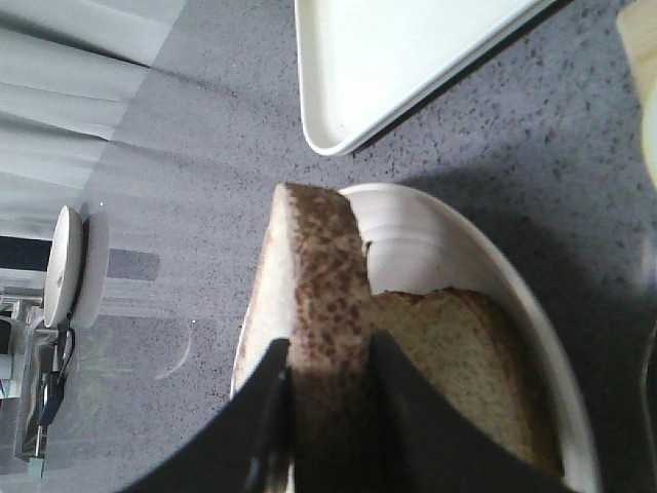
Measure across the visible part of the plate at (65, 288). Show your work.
Physical size ≈ 19.8 cm
Edge pixels: (56, 325), (70, 209)
Size in the image = √((70 - 56)² + (325 - 209)²) = 117 px
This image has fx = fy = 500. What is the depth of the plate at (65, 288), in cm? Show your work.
Distance = focal length · physical size / size in the image = 500 · 19.8 / 117 = 84.6 cm
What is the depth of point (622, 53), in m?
0.151
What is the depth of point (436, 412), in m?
0.079
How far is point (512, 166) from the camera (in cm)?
17.6
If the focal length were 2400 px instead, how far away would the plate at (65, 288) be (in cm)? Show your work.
Distance = focal length · physical size / size in the image = 2400 · 19.8 / 117 = 406.2 cm
